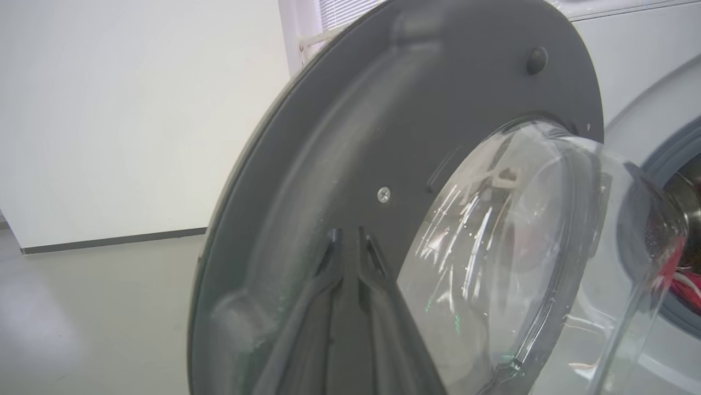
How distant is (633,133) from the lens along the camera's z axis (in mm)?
309

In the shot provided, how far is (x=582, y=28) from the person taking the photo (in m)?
0.305

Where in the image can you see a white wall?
(137, 109)

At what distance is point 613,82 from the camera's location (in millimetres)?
298
